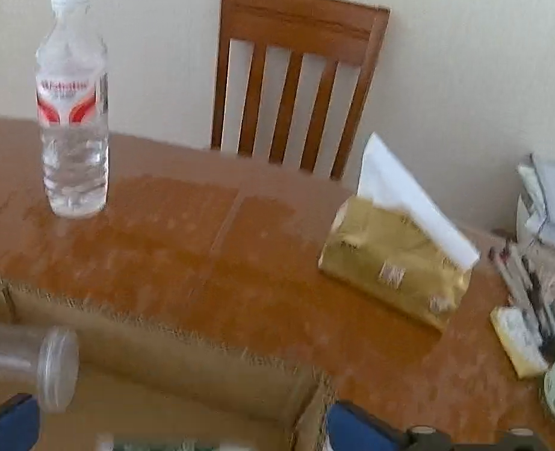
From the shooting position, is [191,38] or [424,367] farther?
[191,38]

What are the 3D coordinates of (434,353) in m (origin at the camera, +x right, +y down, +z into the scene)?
(0.142, 0.105, 0.367)

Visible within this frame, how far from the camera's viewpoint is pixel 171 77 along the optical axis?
1.164m

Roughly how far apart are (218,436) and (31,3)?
4.297 feet

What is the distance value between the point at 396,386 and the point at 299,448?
0.126 meters

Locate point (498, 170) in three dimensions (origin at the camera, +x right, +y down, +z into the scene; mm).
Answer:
(625, -171, 1149)

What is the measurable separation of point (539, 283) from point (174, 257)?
0.408m

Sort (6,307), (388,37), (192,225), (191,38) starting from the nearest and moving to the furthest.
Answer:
1. (6,307)
2. (192,225)
3. (388,37)
4. (191,38)

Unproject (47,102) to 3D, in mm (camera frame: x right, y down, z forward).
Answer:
(-188, -111, 335)

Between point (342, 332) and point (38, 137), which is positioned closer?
point (342, 332)

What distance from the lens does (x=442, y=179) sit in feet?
3.949

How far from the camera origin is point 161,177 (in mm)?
488

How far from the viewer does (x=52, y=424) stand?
23.7 centimetres

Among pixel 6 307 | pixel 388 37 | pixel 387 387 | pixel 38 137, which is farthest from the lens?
pixel 388 37

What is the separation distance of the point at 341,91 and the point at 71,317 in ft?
3.128

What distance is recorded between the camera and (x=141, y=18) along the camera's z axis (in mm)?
1071

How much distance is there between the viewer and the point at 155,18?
1.066 m

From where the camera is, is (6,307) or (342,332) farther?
(342,332)

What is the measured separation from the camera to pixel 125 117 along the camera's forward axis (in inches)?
49.41

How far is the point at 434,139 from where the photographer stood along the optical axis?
1.143 meters

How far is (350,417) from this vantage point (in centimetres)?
11.6

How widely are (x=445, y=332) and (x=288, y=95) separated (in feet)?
2.698

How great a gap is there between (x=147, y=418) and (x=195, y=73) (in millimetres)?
1047
